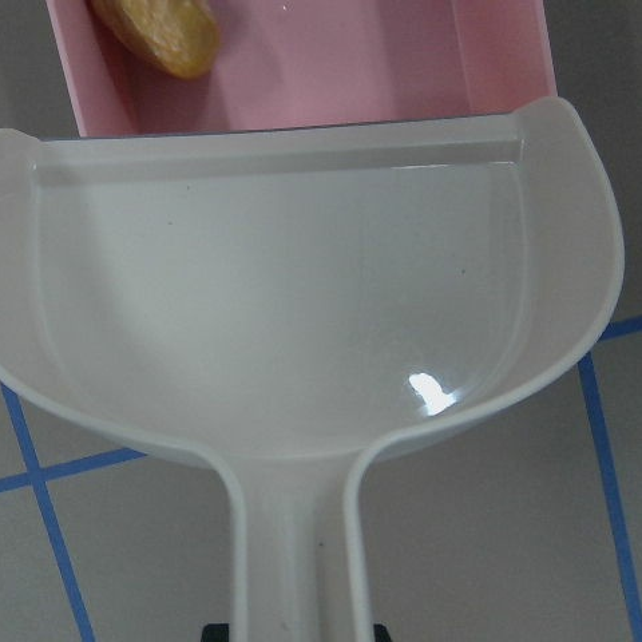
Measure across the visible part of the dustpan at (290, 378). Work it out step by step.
Physical span: about 14.8 cm
Edges: (19, 395), (576, 362)
Span in pixels = sqrt((576 - 19)^2 + (395 - 362)^2) = 558 px
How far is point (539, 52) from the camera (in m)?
0.311
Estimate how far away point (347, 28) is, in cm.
40.2
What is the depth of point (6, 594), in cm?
47.1
